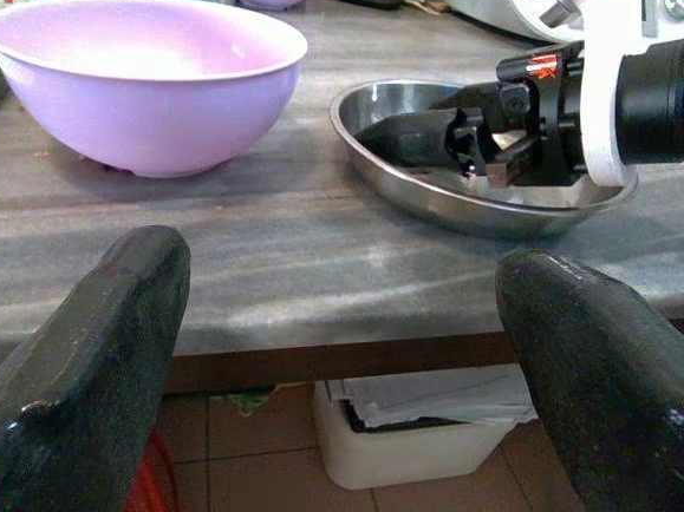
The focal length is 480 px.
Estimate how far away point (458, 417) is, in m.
0.717
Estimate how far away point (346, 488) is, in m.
0.849
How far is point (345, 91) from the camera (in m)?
0.286
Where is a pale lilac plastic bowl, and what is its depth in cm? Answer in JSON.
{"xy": [155, 86], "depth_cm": 17.7}
